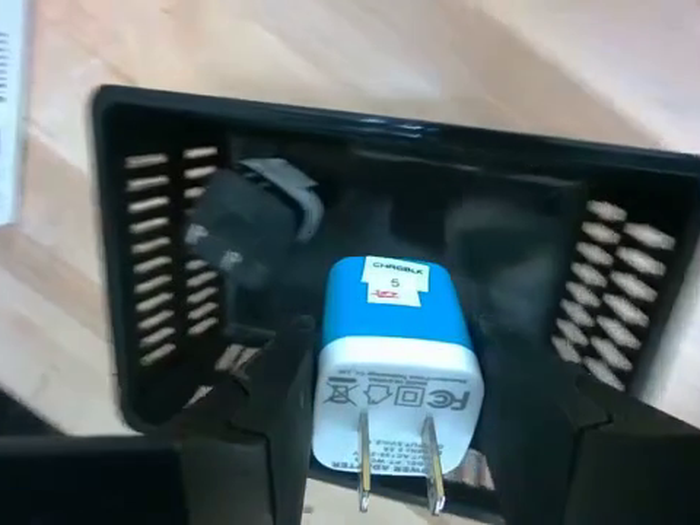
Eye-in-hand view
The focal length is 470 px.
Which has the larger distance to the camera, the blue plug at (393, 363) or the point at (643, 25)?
The point at (643, 25)

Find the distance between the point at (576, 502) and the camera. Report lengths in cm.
About 6.7 centimeters

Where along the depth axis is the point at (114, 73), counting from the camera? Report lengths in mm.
About 171 millimeters

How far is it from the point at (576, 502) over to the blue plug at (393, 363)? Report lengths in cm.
About 3.4 centimeters

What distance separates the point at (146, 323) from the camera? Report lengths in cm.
About 15.2 centimeters

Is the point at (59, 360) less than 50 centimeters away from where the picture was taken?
Yep

